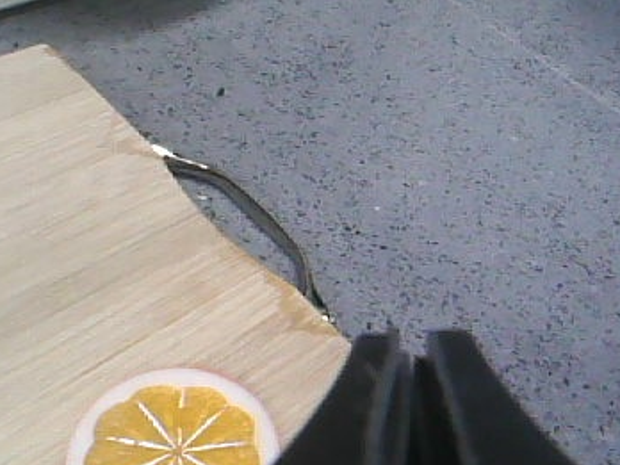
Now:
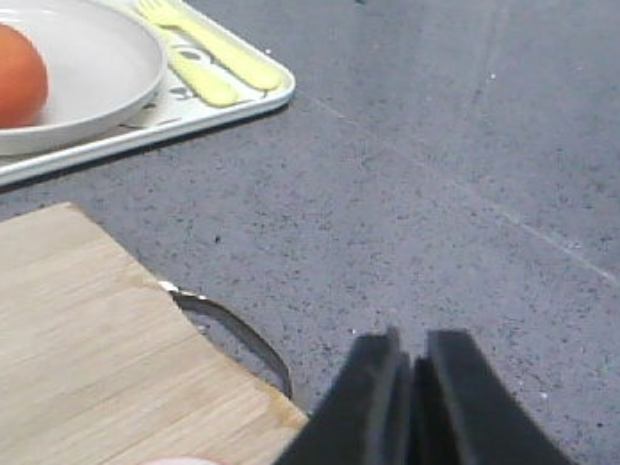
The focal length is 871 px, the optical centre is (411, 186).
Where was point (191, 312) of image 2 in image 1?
[191, 182]
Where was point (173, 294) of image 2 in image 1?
[169, 162]
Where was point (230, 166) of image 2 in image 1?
[236, 1]
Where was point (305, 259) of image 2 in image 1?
[322, 118]
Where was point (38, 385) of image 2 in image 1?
[10, 275]
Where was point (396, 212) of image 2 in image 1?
[427, 63]
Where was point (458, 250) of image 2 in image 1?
[498, 111]
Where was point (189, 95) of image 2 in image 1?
out of view
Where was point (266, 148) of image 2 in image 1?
out of view
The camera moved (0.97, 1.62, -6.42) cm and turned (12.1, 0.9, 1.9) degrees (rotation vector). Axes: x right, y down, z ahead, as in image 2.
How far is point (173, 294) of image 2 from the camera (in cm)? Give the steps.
Same point in image 1: (169, 162)
Lens distortion: small
With the camera's turn undone = (169, 162) rotated by (-12.1, -0.9, -1.9) degrees = (152, 357)
Disparity in y = 357 - 294 = 63 px
Pixels from centre = 357 - 186 = 171 px
Depth = (focal length * move down - pixels from centre * move ahead) / disparity = (871 * 1.62 - 171 * (-6.42)) / 63 = (1411.02 - (-1097.82)) / 63 = 2508.84 / 63 = 39.8 cm
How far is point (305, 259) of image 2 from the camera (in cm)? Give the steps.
Same point in image 1: (322, 118)
Lens distortion: small
With the camera's turn undone = (322, 118) rotated by (-12.1, -0.9, -1.9) degrees = (308, 306)
Disparity in y = 306 - 259 = 47 px
Pixels from centre = 306 - 186 = 120 px
Depth = (focal length * move down - pixels from centre * move ahead) / disparity = (871 * 1.62 - 120 * (-6.42)) / 47 = (1411.02 - (-770.4)) / 47 = 2181.42 / 47 = 46.4 cm
